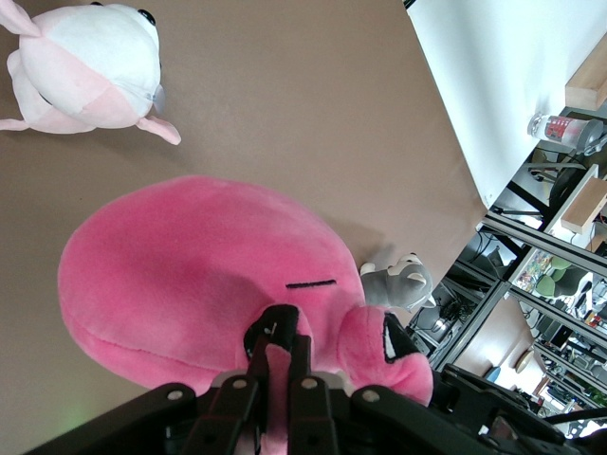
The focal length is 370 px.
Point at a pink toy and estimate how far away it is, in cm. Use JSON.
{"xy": [190, 265], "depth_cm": 18.5}
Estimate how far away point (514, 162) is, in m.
1.159
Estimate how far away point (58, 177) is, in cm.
43.9
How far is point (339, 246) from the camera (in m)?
0.208
